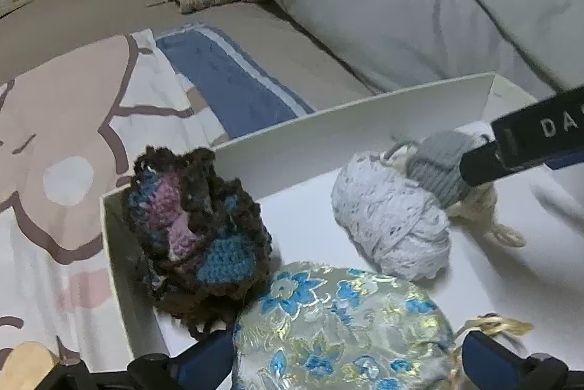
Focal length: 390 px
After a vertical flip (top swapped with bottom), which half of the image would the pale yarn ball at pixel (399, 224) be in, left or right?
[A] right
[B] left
A

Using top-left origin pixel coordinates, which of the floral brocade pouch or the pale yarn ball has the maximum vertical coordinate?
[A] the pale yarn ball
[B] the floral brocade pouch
B

